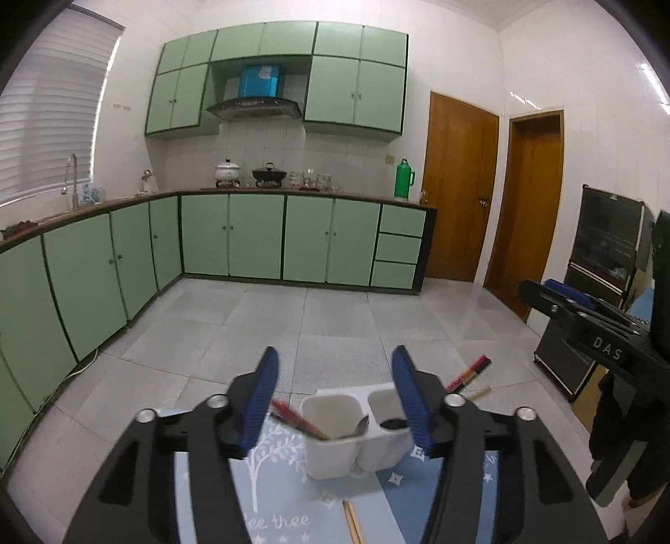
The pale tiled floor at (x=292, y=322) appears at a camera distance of 1629mm.
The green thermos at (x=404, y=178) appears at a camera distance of 1871mm.
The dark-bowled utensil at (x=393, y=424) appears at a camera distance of 254mm.
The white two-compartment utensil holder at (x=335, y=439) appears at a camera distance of 252mm.
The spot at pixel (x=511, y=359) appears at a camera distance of 1387mm.
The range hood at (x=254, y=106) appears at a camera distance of 1631mm.
